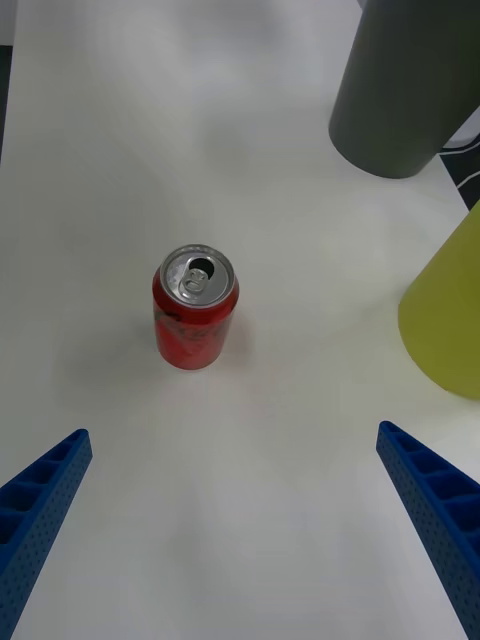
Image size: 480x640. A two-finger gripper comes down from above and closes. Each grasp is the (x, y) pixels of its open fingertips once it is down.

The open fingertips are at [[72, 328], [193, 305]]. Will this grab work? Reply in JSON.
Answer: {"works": false, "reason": "finger_hits_object"}

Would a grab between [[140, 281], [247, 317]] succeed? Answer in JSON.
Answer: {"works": true}

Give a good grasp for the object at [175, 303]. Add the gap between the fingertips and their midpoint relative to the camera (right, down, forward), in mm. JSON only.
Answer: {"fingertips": [[138, 291], [247, 311]], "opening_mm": 86, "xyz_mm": [-33, -17, 308]}

